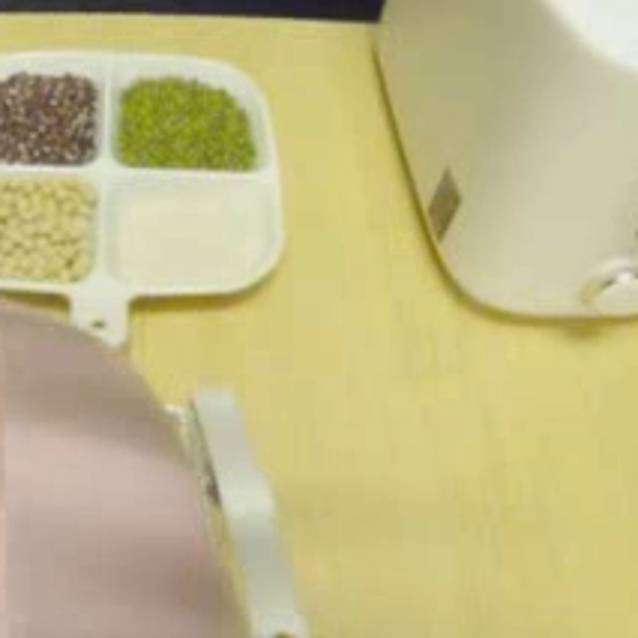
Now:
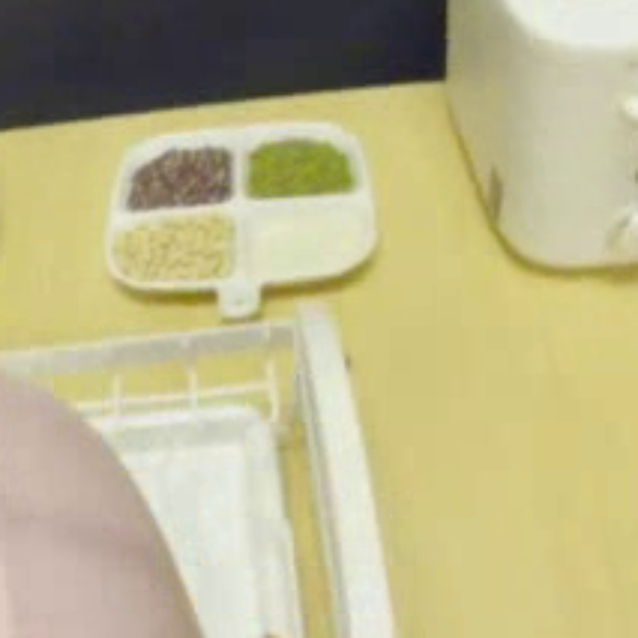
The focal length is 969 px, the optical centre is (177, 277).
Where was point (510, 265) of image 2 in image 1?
[444, 299]
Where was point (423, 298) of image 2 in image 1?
[332, 331]
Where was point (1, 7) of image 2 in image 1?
out of view
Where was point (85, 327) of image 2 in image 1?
out of view
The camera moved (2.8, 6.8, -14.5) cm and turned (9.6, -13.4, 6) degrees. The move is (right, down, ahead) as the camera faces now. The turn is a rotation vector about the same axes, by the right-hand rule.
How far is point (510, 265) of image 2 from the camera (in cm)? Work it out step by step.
Same point in image 1: (444, 299)
Lens distortion: too large to triangulate
Depth ≈ 53.6 cm
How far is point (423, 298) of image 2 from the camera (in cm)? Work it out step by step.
Same point in image 1: (332, 331)
Lens distortion: too large to triangulate
Depth ≈ 52.6 cm
